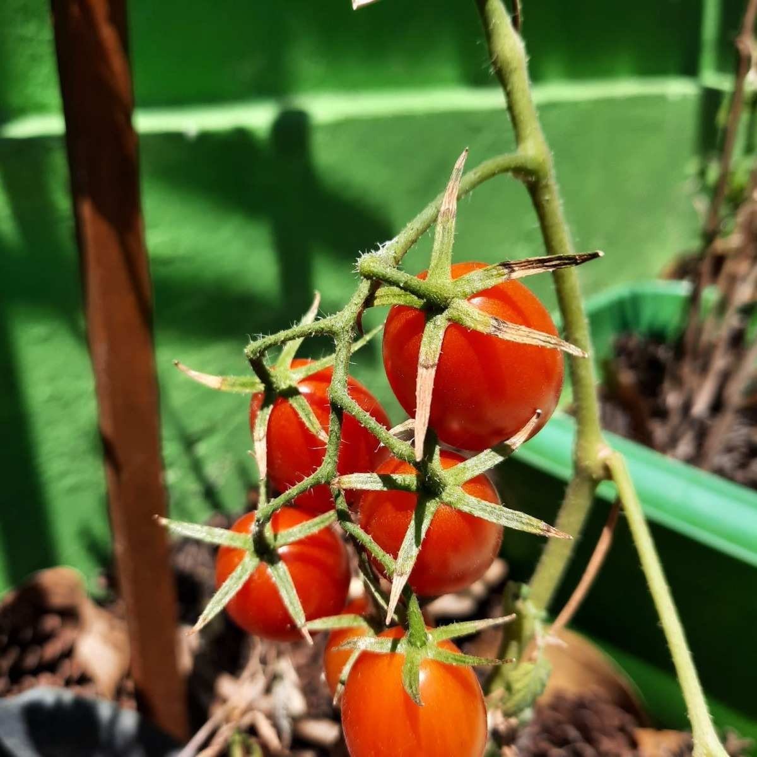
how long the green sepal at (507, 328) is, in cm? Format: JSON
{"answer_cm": 2.1}

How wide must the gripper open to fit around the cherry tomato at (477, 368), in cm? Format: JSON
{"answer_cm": 2.7}

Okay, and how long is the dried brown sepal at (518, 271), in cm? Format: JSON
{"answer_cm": 2.2}

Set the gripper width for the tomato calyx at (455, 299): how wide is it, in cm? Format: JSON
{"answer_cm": 3.5}

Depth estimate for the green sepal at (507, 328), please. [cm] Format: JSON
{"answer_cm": 15.9}

